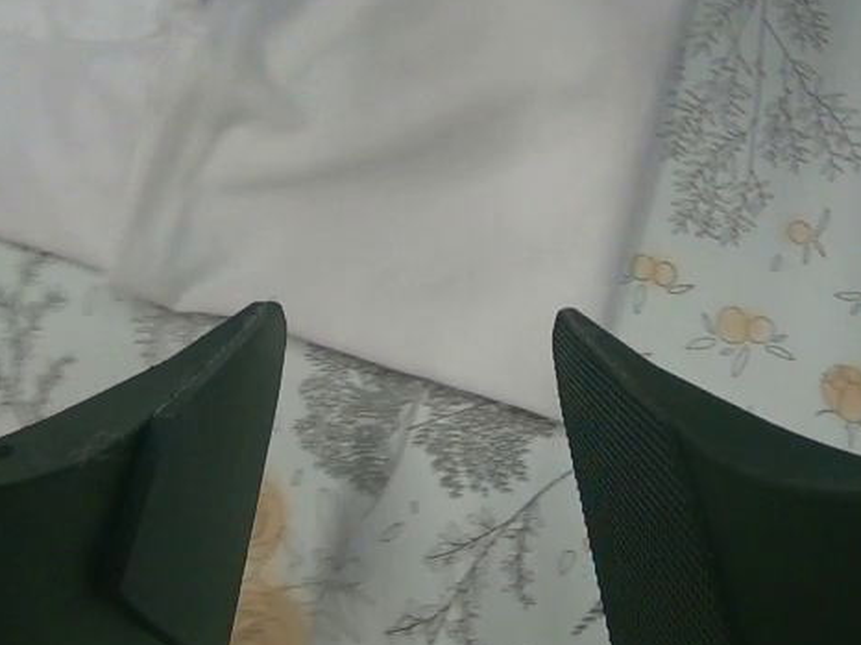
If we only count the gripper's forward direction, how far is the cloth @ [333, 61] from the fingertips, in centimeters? Roughly 15.2 cm ahead of the tips.
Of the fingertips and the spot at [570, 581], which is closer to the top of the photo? The fingertips are closer to the top edge than the spot at [570, 581].
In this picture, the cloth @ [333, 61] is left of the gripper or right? left
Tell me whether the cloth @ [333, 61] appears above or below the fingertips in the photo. In the photo, the cloth @ [333, 61] is above the fingertips.
